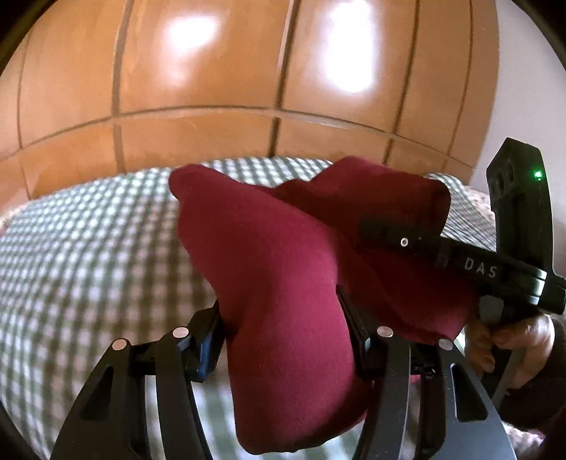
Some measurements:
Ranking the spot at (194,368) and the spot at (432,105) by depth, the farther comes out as the spot at (432,105).
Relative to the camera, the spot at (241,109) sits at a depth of 42.4 cm.
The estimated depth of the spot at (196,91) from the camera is 36.1 cm.
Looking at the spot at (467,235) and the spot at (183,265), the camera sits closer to the spot at (183,265).
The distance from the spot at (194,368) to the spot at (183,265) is 18.6 cm.
